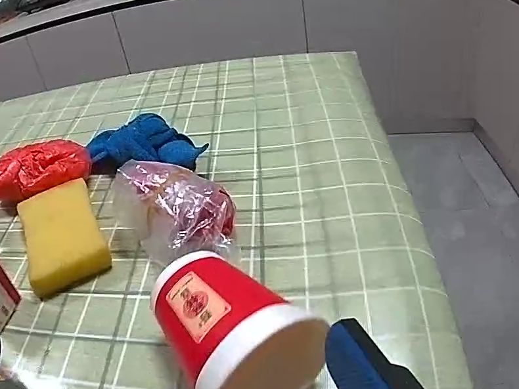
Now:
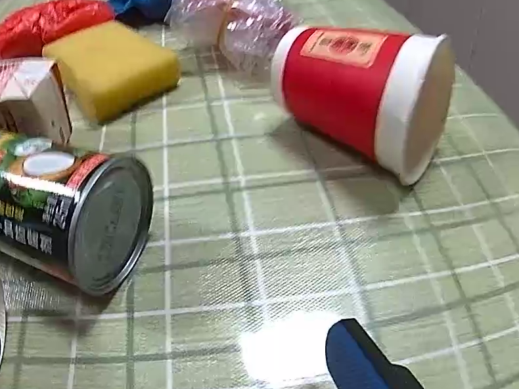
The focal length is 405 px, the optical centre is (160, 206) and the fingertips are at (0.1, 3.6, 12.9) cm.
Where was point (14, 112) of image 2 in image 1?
out of view
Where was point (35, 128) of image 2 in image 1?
out of view
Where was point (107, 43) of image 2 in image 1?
[64, 213]
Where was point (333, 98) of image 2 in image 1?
[181, 348]
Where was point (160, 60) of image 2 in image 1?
[93, 248]
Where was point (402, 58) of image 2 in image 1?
[228, 340]
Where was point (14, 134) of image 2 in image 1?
out of view
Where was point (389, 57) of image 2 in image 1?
[216, 338]
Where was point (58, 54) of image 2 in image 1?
[25, 217]
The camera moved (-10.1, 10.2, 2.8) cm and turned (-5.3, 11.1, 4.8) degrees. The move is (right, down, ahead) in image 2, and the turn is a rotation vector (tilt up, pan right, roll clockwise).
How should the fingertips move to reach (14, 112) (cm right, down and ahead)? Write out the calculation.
Match in image 1: out of view, so can't triangulate
Estimated depth ≈ 20.0 cm
Right of the camera ≈ -7.7 cm
Down from the camera ≈ -5.0 cm
From the fingertips = (right, down, depth) - fingertips = (-7.7, -5.0, 20.0) - (0.1, 3.6, 12.9) = (-7.8, -8.6, 7.1) cm
Would closing now pinch that exact spot? no
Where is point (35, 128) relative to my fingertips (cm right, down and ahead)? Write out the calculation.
Match in image 1: out of view, so can't triangulate
Estimated depth ≈ 20.5 cm
Right of the camera ≈ -6.7 cm
Down from the camera ≈ -4.2 cm
From the fingertips = (right, down, depth) - fingertips = (-6.7, -4.2, 20.5) - (0.1, 3.6, 12.9) = (-6.8, -7.8, 7.6) cm
Would closing now pinch that exact spot? no
